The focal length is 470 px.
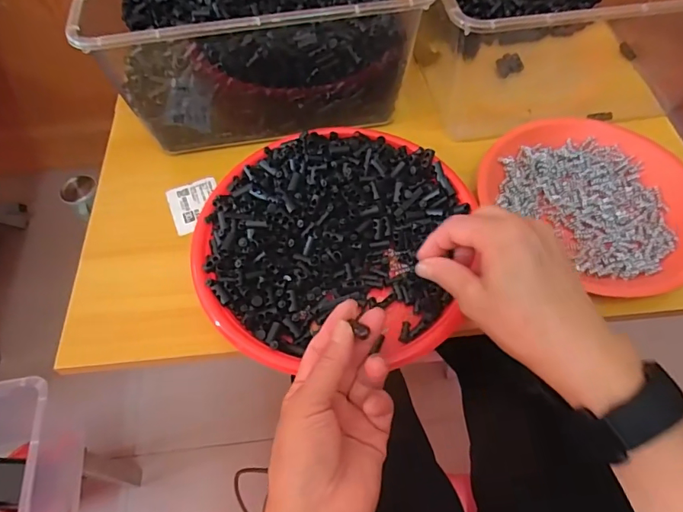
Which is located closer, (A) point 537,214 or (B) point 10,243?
(A) point 537,214

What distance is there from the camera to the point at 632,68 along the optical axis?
1.780 feet

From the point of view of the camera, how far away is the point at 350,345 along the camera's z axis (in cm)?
29.7

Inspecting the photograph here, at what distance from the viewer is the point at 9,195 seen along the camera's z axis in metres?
1.099

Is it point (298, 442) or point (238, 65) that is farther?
point (238, 65)

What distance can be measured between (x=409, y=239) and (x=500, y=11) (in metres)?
0.372

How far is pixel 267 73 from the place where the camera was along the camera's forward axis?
0.428 meters

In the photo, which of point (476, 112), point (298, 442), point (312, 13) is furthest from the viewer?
point (476, 112)

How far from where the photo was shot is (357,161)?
1.404ft

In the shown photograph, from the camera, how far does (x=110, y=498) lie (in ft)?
2.505

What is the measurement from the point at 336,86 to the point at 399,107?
0.103 metres

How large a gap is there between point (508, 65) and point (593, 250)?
0.255m

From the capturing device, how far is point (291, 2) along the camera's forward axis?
542 millimetres

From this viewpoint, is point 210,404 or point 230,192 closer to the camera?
point 230,192

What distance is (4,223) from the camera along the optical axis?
3.535ft

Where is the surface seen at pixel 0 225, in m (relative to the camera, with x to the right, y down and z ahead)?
(-0.771, -0.068, 1.073)

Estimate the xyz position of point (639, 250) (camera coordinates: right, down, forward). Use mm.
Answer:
(256, -5, 409)

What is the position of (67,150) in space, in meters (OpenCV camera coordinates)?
(-0.669, -0.258, 1.160)

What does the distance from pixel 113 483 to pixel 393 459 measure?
0.572 m

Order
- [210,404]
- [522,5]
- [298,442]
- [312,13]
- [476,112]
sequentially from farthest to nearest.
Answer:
[210,404] → [522,5] → [476,112] → [312,13] → [298,442]

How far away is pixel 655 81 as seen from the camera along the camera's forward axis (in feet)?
1.726

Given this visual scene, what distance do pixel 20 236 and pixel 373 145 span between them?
101.5 cm

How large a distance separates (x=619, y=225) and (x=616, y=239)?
0.014m
